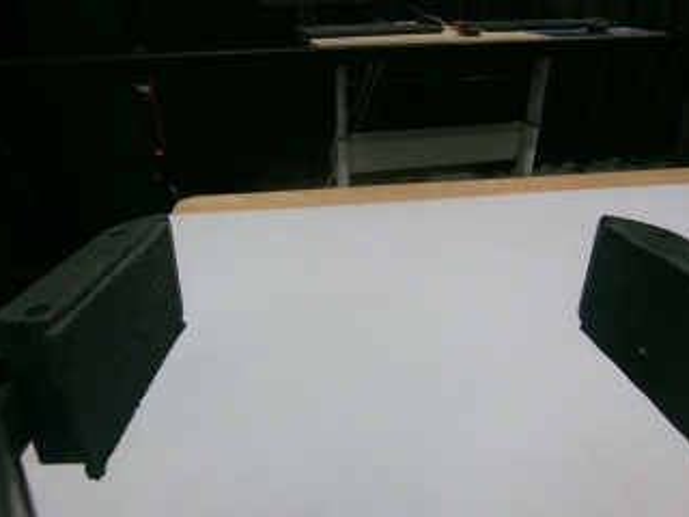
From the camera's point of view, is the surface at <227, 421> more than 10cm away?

Yes

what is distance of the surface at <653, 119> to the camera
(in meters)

2.561m

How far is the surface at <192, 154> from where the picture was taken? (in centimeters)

201.3cm

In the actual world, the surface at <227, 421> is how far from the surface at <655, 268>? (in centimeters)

21.5cm

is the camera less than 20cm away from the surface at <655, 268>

Yes

